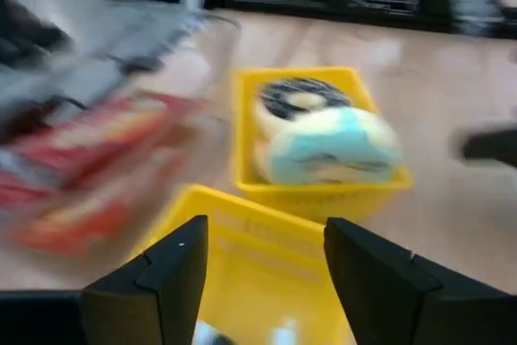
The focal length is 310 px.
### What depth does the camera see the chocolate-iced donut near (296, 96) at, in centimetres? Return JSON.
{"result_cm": 25.2}

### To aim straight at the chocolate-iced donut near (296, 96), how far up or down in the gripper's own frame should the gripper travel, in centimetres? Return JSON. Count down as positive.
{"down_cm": -2.7}

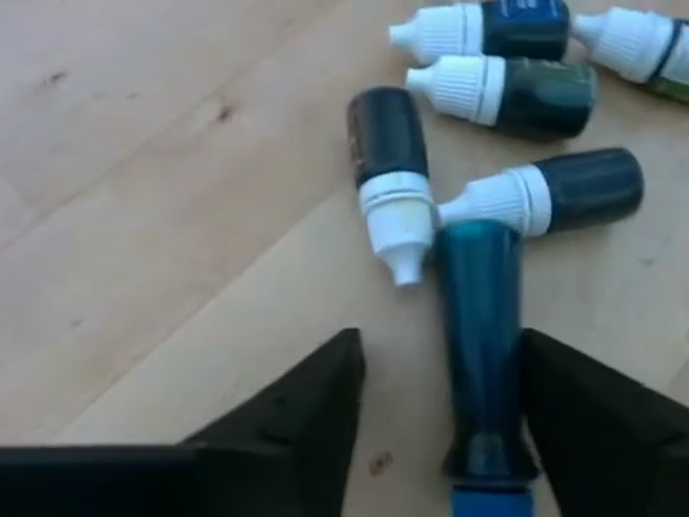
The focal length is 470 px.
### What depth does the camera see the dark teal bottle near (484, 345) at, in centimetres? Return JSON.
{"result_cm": 9.7}

